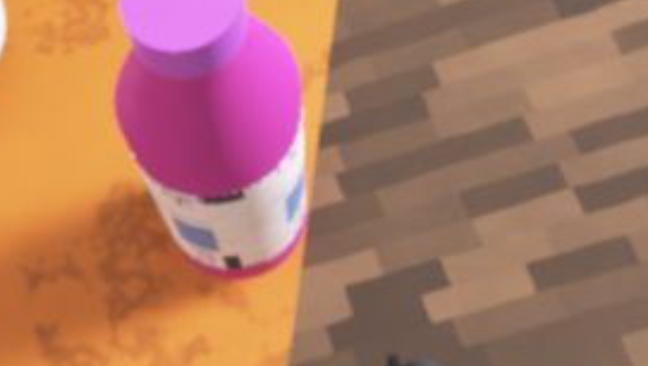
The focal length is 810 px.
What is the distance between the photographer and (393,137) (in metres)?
0.348

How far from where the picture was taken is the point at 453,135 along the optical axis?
349 millimetres

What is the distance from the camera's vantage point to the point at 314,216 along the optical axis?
0.335 m

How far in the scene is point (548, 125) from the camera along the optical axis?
0.350m

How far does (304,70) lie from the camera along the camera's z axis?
0.360 meters

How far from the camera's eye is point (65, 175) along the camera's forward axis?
0.341 meters

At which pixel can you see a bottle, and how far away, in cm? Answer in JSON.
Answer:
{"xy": [211, 113], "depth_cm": 21.3}

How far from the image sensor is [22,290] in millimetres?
321
